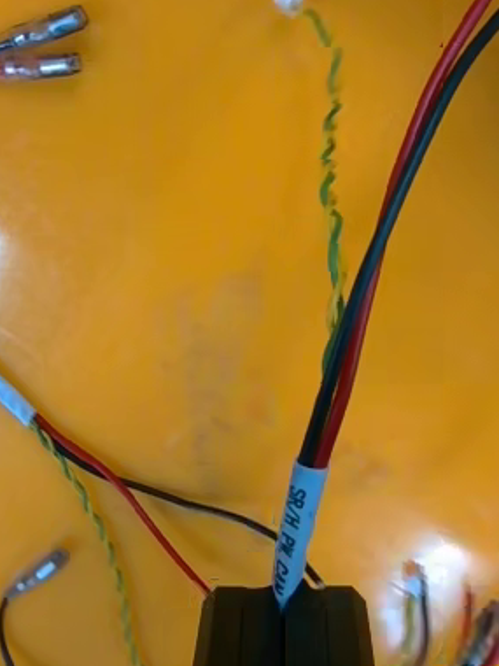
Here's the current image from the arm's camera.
1. Can you tell me whether the point at column 440, row 605 or the point at column 202, row 151 is closer to the camera?
The point at column 202, row 151, it seems.
2. How far into the scene is the point at column 459, row 388, counting from the camera?
Maybe 7.4 in.
3. From the camera's point of view, is the point at column 445, row 538 more than 3 in away? Answer yes or no.
yes
4. What distance is the point at column 216, row 496 from the camera at?
It's about 7.9 in away.
5. From this vantage point, how far off is the point at column 13, row 600?
Close to 8.4 in.
6. Measure the point at column 459, row 388 to the point at column 445, row 538, straight line.
Just about 1.9 in.
